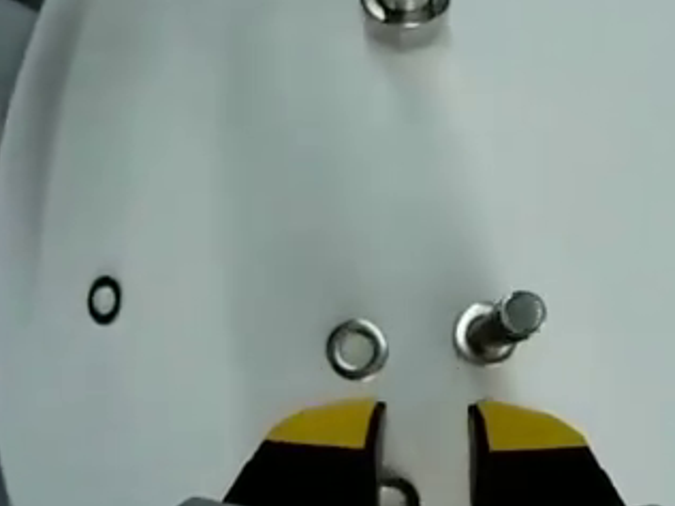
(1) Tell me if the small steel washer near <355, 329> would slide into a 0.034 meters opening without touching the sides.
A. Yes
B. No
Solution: A. Yes
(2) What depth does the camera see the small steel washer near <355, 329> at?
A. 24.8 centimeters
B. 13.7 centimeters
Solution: B. 13.7 centimeters
